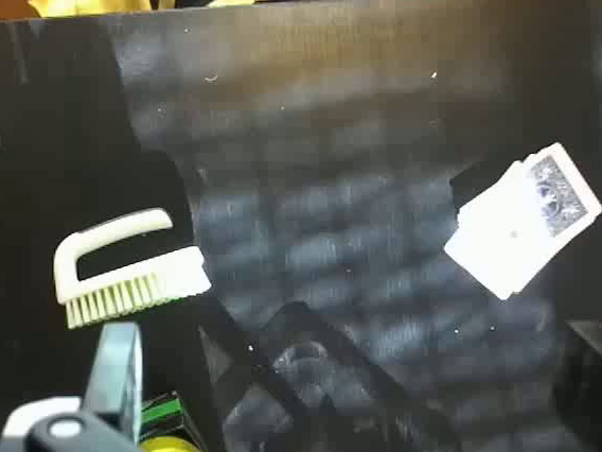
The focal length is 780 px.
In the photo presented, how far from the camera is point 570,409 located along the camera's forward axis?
6.31 inches

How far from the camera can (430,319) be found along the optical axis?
1.954ft

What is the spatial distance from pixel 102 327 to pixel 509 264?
307mm

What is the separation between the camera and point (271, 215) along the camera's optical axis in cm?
57.2

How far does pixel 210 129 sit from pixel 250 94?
39mm

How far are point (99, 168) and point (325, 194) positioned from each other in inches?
6.55

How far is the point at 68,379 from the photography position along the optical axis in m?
0.543

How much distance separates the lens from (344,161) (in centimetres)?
58.2

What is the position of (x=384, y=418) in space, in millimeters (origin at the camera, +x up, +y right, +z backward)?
(-145, 61, -590)

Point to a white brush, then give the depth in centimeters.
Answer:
[138, 287], 52.9 centimeters

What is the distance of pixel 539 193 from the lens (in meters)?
0.611

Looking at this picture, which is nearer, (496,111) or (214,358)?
(214,358)

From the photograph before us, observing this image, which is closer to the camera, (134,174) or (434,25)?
(134,174)

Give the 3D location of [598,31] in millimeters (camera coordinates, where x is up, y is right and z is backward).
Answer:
(144, 219, -620)

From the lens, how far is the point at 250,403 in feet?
1.870

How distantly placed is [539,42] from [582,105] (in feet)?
0.186

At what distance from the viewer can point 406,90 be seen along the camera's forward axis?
591 millimetres

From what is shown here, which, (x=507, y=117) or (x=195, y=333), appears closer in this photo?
(x=195, y=333)
